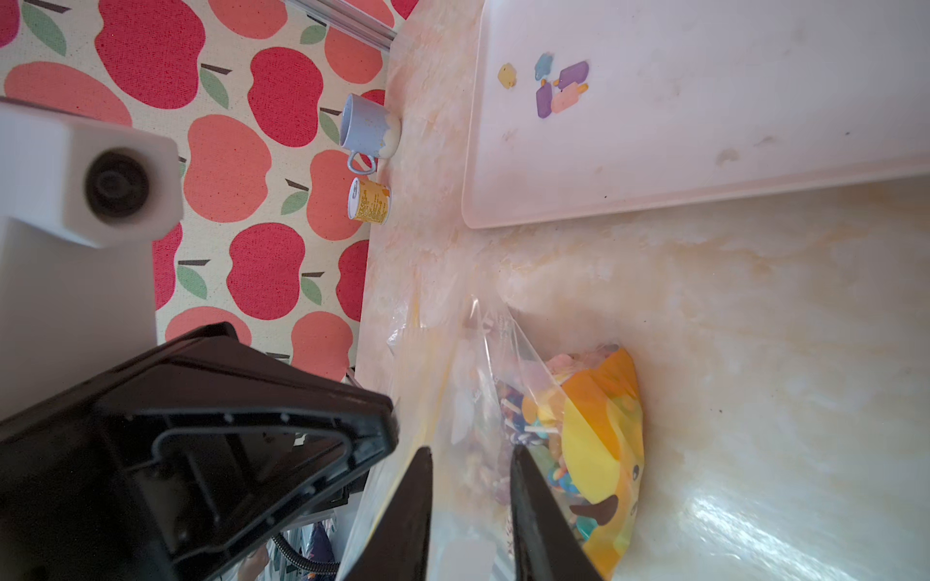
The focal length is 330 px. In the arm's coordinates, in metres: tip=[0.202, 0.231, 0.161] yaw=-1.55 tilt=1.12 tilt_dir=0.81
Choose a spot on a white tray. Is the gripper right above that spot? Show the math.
White tray: pixel (741, 98)
Where the gripper would land: (700, 418)
Error right in the image ≈ 0.043 m
Error up in the image ≈ 0.157 m
Image right, in the arm's axes = (cos(yaw), sin(yaw)) = (cos(-1.55), sin(-1.55)) = (0.021, -1.000)
Image up, in the arm's axes = (-sin(yaw), cos(yaw)) = (1.000, 0.021)
Move = error right × image right + error up × image up = 0.043 × (0.021, -1.000) + 0.157 × (1.000, 0.021) = (0.158, -0.040) m
Target = tip + move = (0.202, 0.231) + (0.158, -0.040) = (0.360, 0.191) m
Length of the move = √(0.158² + (-0.040)²) = 0.163 m
Lined up (within 0.02 m)? 0.163 ≥ 0.02, so no
